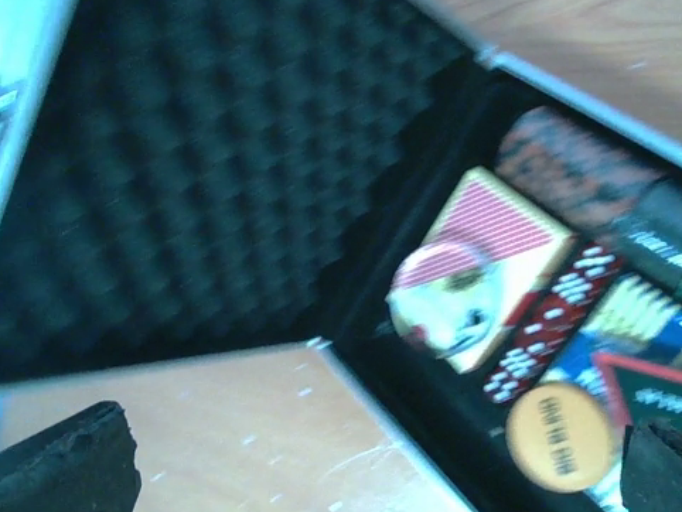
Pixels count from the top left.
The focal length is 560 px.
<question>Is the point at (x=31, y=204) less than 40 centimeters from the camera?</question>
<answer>yes</answer>
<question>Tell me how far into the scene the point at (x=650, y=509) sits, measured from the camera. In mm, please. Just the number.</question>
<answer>82</answer>
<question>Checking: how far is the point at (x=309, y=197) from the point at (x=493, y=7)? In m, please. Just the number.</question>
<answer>0.165</answer>
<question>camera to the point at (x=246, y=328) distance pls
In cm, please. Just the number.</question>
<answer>31.8</answer>
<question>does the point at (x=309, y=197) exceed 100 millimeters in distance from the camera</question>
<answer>yes</answer>
